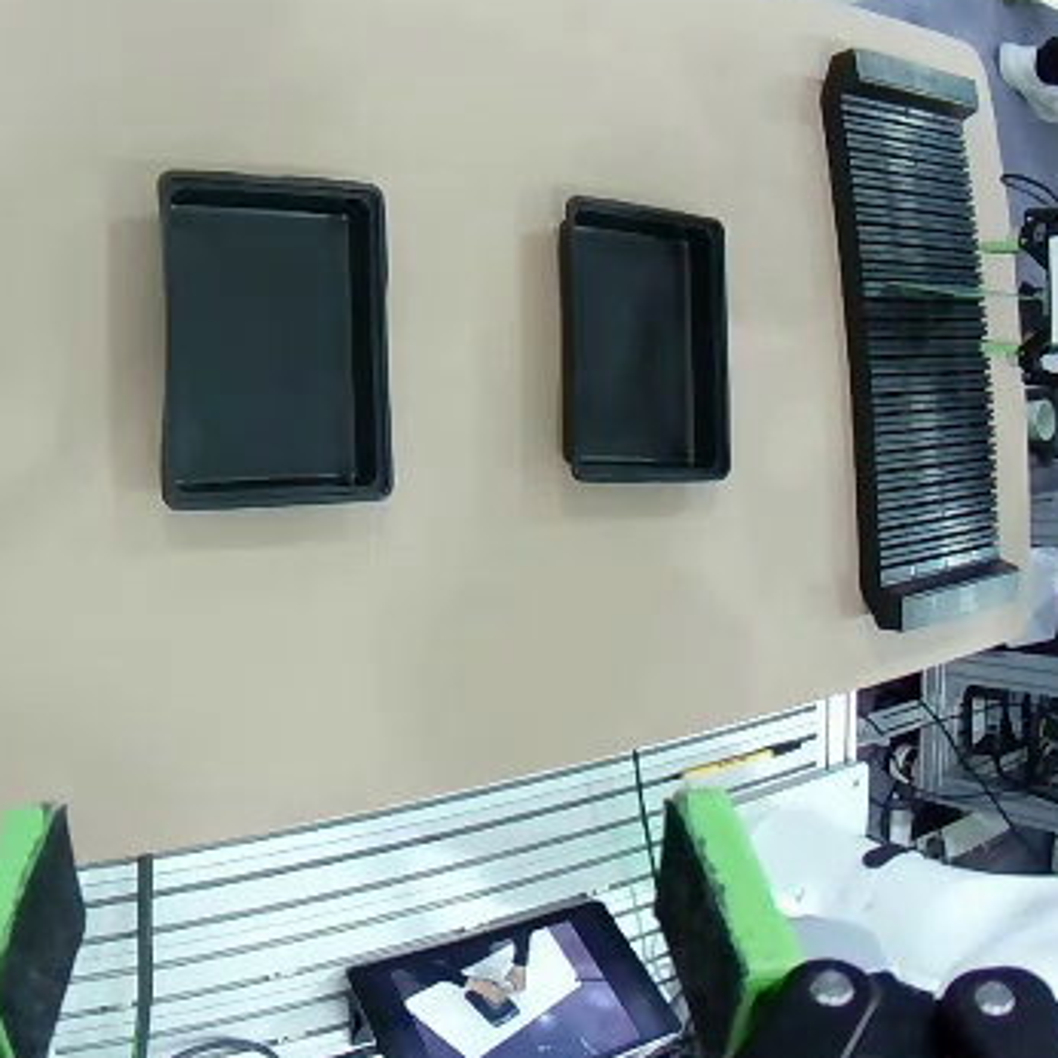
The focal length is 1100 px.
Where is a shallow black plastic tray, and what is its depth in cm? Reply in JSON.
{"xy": [276, 261], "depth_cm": 65.3}
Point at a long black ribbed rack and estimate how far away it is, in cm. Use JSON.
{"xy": [894, 117], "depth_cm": 85.0}
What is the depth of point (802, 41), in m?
0.833
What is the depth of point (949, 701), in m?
1.997
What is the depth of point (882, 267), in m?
0.841
